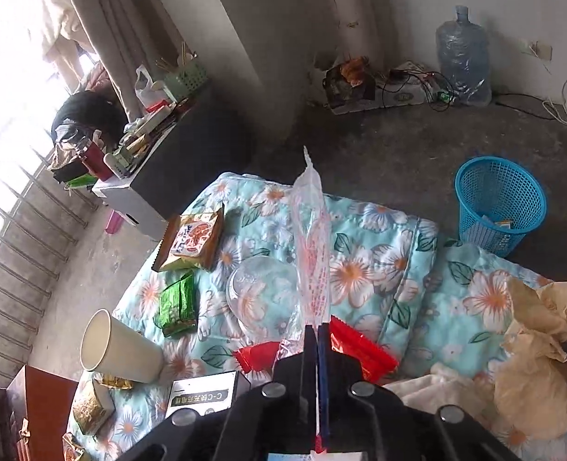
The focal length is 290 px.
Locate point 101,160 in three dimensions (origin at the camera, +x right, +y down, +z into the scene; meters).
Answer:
(-0.676, -0.277, 0.878)

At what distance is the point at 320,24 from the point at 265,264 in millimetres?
1488

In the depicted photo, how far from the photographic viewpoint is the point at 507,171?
1.916 ft

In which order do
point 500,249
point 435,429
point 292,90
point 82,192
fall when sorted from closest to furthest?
point 435,429
point 500,249
point 292,90
point 82,192

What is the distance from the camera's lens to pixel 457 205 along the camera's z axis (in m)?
0.794

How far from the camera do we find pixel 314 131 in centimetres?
125.3

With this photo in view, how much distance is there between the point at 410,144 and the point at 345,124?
1.067 ft

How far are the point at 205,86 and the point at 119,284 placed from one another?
96.2 cm

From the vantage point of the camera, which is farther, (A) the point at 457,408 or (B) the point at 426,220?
(B) the point at 426,220

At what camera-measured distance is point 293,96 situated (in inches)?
51.80

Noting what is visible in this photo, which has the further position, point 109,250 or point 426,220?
point 109,250

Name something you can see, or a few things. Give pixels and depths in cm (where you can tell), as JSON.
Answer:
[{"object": "green packet", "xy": [179, 298], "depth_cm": 31.2}, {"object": "bed", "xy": [385, 249], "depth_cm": 26.6}, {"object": "paper cup", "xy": [117, 347], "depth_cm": 23.2}, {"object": "blue trash basket", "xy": [497, 203], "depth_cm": 66.6}, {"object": "clear lid", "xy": [259, 288]}, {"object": "snack packet", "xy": [191, 242], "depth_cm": 35.6}]

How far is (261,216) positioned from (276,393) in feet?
0.921

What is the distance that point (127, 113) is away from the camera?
102.9 cm

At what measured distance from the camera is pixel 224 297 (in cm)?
29.7

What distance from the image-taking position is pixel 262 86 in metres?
1.119

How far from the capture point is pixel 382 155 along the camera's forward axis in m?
1.025

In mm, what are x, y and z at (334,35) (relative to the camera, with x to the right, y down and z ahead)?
(236, -1060, 1254)
